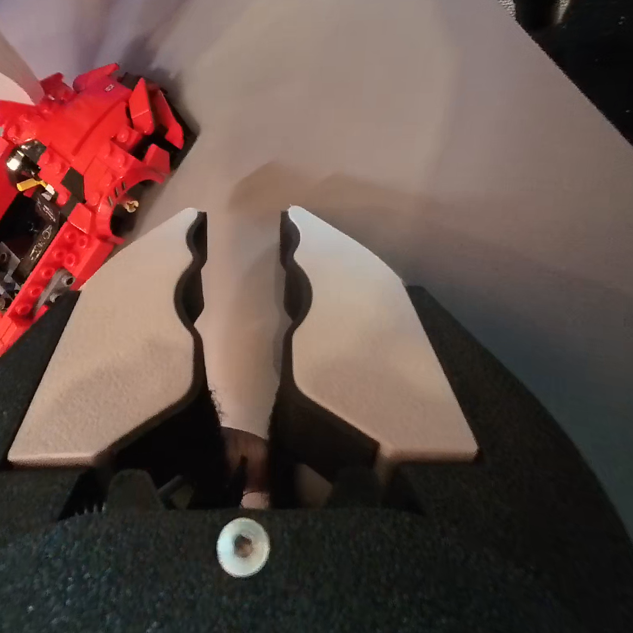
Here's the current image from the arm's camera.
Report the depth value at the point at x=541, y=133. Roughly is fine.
13 cm

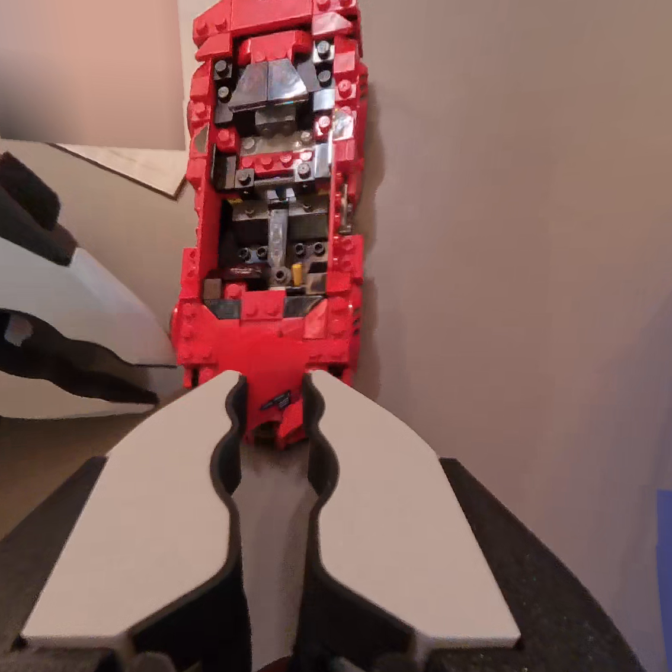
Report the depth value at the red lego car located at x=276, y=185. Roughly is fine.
20 cm

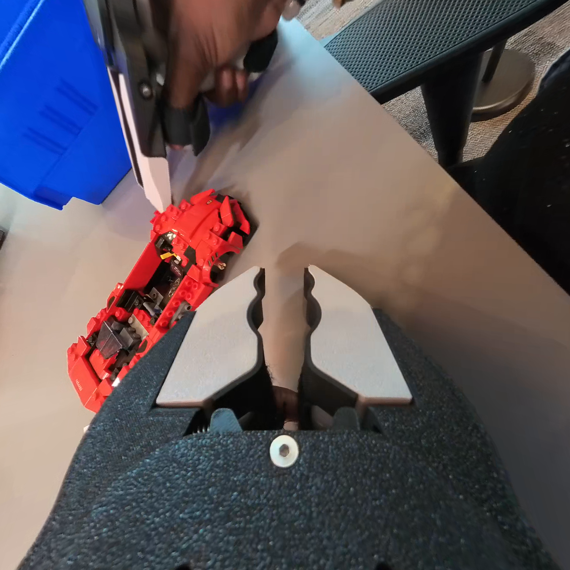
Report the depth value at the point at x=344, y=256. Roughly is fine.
14 cm

